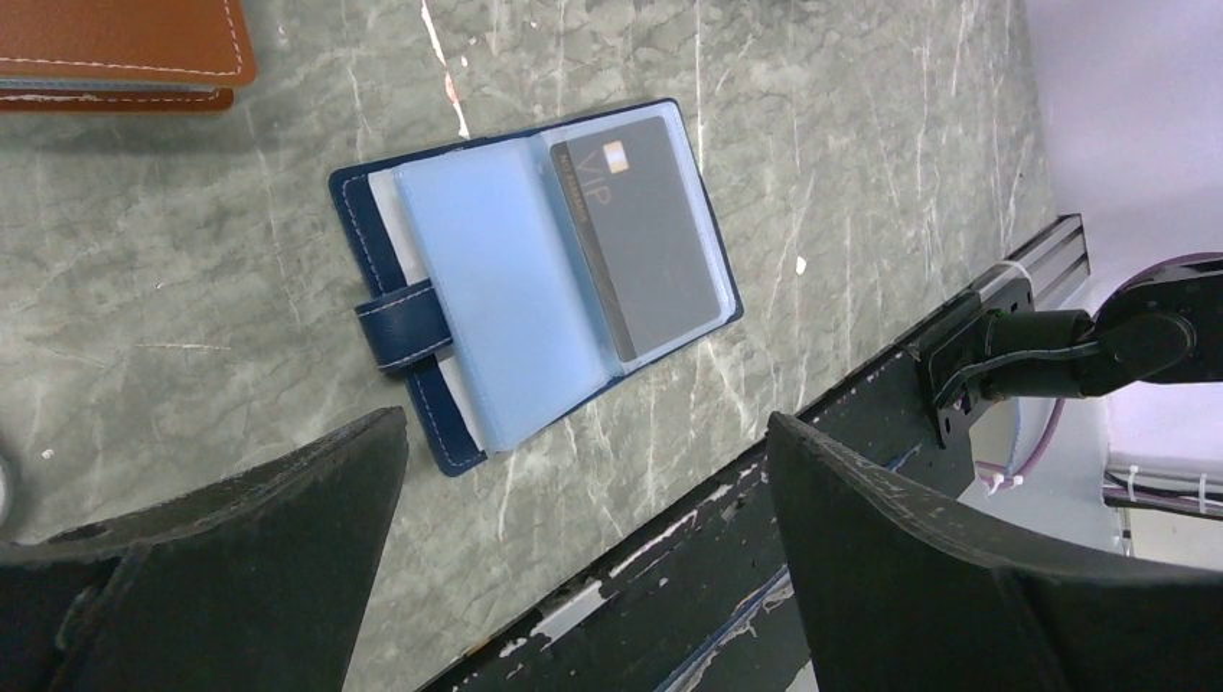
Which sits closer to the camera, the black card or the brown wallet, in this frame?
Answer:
The brown wallet.
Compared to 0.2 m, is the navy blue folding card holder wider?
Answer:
No.
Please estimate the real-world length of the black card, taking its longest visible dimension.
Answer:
~0.085 m.
